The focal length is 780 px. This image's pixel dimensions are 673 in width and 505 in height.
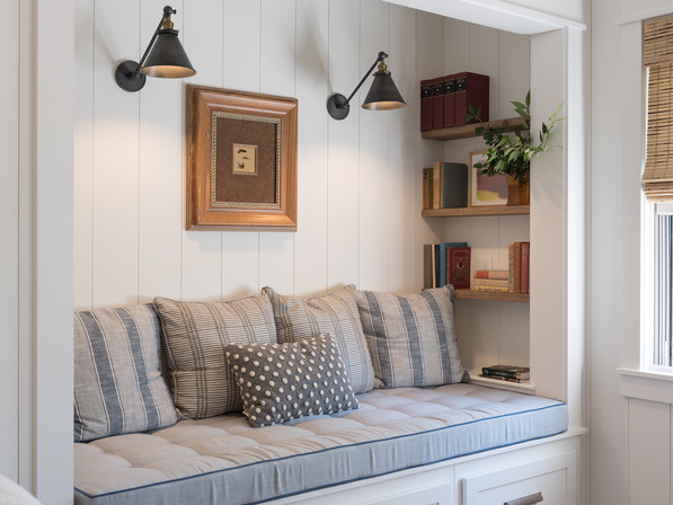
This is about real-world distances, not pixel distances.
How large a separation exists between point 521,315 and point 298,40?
1.68 meters

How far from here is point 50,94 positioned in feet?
6.44

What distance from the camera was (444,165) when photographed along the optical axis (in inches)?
155

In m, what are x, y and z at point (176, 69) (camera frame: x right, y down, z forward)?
(-0.57, -0.66, 2.80)

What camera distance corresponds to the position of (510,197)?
3.68m

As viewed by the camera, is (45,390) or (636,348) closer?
(45,390)

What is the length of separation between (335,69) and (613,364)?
72.6 inches

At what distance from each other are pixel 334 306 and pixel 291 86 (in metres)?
1.01

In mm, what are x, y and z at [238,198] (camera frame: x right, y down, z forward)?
(-418, -228, 3331)

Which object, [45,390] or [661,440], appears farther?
[661,440]

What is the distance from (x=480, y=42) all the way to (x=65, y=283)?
2.66 m

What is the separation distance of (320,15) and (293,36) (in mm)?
204

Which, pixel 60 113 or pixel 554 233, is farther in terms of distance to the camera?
pixel 554 233

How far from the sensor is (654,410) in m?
3.23

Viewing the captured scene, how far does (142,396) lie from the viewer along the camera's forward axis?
9.06 feet

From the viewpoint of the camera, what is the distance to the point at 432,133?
3995 mm

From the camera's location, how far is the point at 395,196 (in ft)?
12.9

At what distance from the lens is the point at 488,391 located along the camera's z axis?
138 inches

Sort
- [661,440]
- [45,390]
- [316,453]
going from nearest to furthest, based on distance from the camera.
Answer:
1. [45,390]
2. [316,453]
3. [661,440]

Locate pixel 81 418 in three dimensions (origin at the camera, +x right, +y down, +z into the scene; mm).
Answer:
(-846, 552, 2594)

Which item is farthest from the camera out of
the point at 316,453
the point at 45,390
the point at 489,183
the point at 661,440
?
the point at 489,183

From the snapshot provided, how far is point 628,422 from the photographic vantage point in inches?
131

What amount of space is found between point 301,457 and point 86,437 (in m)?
0.74
